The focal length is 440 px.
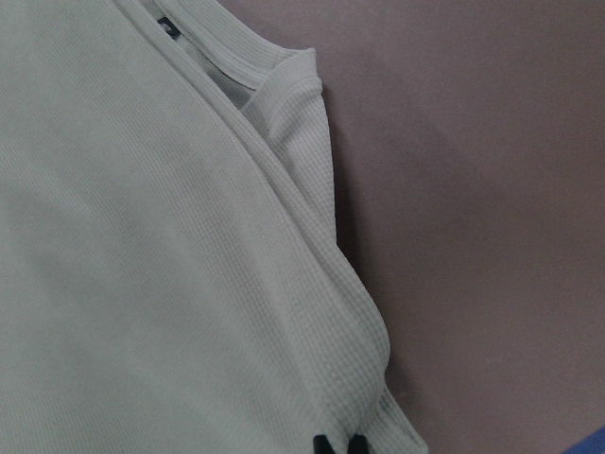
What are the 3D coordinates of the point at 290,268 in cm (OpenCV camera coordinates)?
(-0.5, 1.7, 17.8)

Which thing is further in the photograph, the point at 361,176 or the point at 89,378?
the point at 89,378

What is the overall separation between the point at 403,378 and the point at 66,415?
0.639 feet

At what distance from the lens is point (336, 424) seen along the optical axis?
146 mm

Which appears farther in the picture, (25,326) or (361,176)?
(25,326)

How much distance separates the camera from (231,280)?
8.04 inches

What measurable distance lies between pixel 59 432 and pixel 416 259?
0.226m

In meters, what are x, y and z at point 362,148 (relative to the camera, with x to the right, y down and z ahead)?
(0.031, -0.040, 0.230)

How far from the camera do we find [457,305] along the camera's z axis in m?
0.220

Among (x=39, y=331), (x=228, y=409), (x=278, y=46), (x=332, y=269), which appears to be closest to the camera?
(x=332, y=269)

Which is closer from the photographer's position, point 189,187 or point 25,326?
point 189,187

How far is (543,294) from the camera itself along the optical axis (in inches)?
8.33

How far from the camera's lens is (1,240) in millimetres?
272

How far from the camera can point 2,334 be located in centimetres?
26.8

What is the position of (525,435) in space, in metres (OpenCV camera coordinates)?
(0.108, 0.102, 0.212)

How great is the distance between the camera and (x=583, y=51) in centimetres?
20.9

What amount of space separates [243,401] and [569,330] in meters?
0.159

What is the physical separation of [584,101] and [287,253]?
0.525 ft

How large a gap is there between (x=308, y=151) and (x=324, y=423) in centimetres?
12.3

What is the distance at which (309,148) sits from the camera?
0.708ft

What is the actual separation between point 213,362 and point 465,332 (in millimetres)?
128

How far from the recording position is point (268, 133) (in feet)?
0.755

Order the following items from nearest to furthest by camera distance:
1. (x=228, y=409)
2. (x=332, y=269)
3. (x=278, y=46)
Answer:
(x=332, y=269) < (x=228, y=409) < (x=278, y=46)
